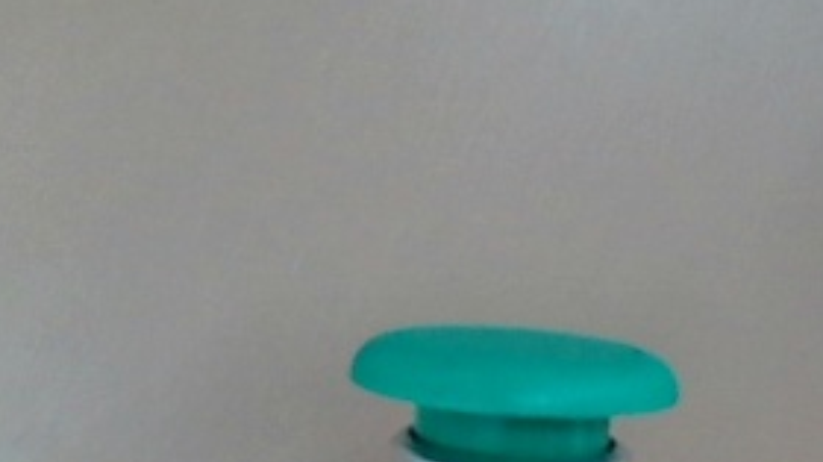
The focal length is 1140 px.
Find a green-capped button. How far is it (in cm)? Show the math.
Position in the image: (509, 401)
Edges: (398, 398), (677, 398)
Size in the image = 677 − 398 = 279 px
Physical size ≈ 3.6 cm
Distance from the camera = focal length × physical size / size in the image = 1140 × 3.6 / 279 = 14.7 cm
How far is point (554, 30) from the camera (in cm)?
33.4
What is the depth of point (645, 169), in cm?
34.3
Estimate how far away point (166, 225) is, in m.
0.34
